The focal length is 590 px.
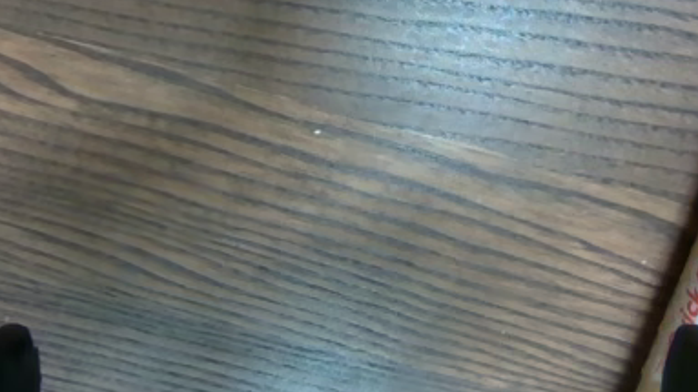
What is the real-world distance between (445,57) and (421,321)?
8.1 centimetres

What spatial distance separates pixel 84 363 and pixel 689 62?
205 millimetres

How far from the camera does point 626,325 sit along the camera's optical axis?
0.625 ft

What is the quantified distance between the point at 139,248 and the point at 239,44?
68 millimetres

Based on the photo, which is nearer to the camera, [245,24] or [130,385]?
[245,24]

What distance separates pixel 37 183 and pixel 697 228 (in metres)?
0.200

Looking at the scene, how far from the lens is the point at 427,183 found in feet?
0.582

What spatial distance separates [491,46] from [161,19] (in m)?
0.095

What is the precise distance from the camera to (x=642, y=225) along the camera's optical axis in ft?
0.601

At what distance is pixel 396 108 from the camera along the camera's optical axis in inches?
6.77

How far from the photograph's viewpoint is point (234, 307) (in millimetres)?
184

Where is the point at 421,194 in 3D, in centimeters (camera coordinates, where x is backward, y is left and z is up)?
(-17.8, -2.2, 0.1)

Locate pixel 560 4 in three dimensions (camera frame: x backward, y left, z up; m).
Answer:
(-0.167, -0.061, 0.055)

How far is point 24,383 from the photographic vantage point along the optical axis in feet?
0.299

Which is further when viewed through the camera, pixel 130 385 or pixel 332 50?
pixel 130 385

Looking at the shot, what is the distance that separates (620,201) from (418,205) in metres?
0.062

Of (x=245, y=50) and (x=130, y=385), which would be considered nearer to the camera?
(x=245, y=50)

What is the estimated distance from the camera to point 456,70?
0.559 ft

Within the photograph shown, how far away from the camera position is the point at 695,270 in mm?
181

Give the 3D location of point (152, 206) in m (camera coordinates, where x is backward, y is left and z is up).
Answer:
(-0.176, 0.058, -0.003)

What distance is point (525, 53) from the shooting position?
17.0 cm
